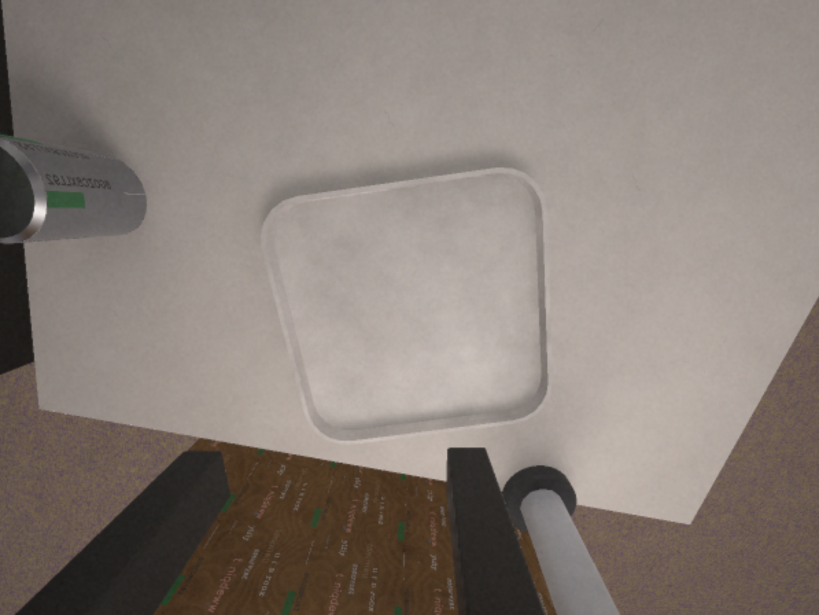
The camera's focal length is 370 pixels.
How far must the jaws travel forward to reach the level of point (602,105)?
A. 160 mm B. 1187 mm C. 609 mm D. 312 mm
D
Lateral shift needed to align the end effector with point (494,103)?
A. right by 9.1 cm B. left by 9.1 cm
A
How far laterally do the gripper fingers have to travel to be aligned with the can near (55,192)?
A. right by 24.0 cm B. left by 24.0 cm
B
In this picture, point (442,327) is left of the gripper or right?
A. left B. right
B
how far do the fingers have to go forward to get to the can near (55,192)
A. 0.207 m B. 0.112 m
A
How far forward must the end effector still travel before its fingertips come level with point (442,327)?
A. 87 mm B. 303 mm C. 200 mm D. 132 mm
B
